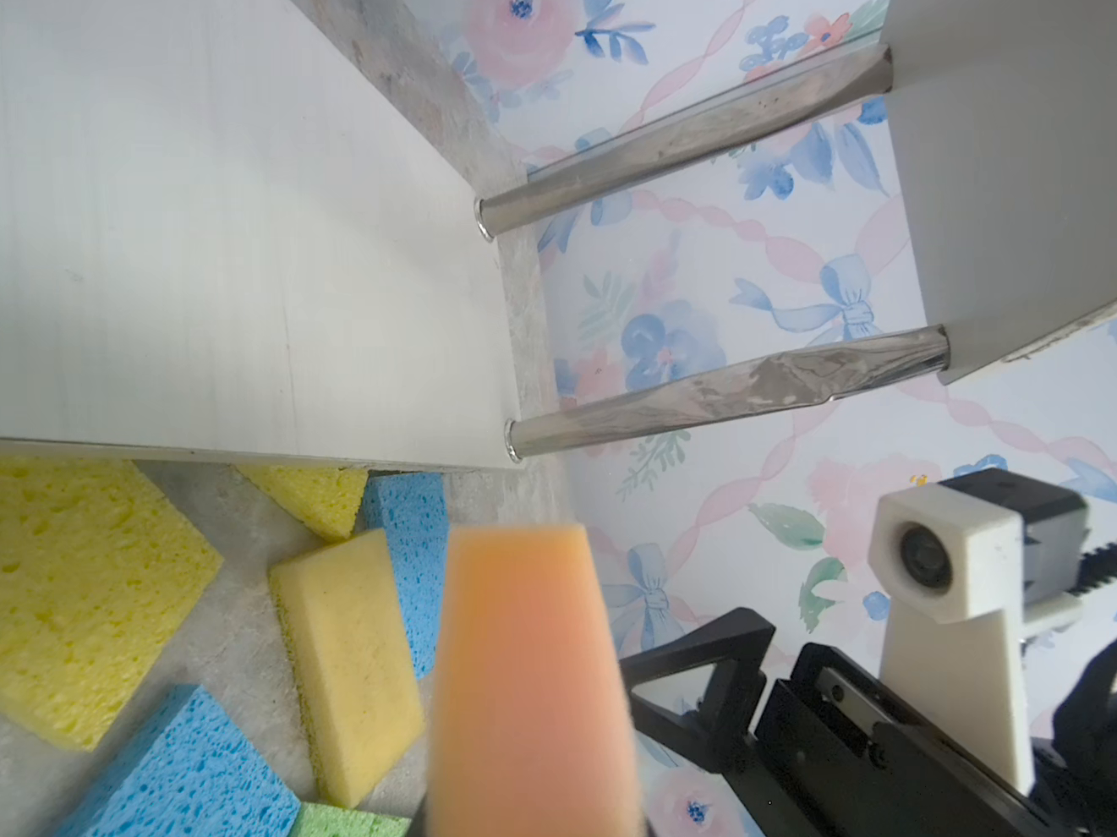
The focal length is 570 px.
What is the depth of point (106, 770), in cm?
19.5
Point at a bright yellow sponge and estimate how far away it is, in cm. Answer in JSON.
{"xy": [330, 587], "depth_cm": 28.4}
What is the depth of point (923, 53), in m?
0.280
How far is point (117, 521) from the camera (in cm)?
19.9
